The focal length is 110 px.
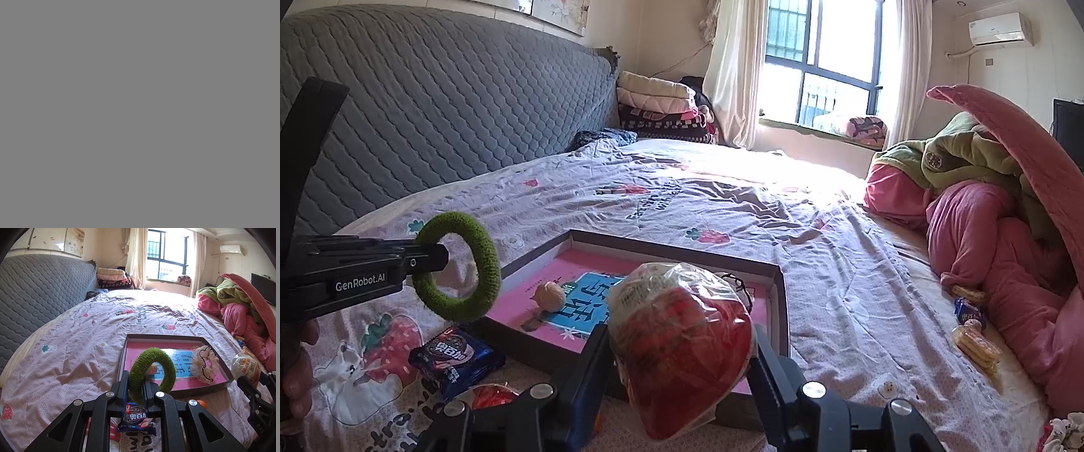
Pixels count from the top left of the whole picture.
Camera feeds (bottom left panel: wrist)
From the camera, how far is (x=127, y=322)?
1.624 ft

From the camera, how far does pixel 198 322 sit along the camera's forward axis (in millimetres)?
554

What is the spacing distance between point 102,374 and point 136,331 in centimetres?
24.9

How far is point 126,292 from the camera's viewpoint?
4.167 feet

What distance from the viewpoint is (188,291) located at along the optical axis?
2.522 m

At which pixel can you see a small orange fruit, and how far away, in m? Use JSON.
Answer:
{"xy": [153, 369], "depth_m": 0.244}

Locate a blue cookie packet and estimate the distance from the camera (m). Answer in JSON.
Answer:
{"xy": [137, 419], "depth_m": 0.146}

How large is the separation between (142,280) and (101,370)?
2.608 metres

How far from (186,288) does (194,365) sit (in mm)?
3090

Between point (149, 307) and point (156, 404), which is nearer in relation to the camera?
point (156, 404)

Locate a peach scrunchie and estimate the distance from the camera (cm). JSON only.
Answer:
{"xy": [204, 364], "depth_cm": 22.6}

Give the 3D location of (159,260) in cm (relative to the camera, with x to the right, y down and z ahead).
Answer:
(74.2, -274.3, 254.5)

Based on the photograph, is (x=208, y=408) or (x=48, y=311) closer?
(x=208, y=408)

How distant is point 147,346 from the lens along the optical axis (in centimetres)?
36.1

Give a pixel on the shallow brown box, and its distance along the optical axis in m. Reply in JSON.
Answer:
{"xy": [214, 387], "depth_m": 0.187}

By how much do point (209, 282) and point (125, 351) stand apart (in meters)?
3.575

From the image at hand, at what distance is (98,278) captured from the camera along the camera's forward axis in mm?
1498

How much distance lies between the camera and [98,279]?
1505 millimetres

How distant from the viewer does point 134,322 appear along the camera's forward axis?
1.664 ft

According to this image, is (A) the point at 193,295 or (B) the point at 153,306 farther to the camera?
(A) the point at 193,295

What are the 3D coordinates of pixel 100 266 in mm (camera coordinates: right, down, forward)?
(-895, -1984, 2004)
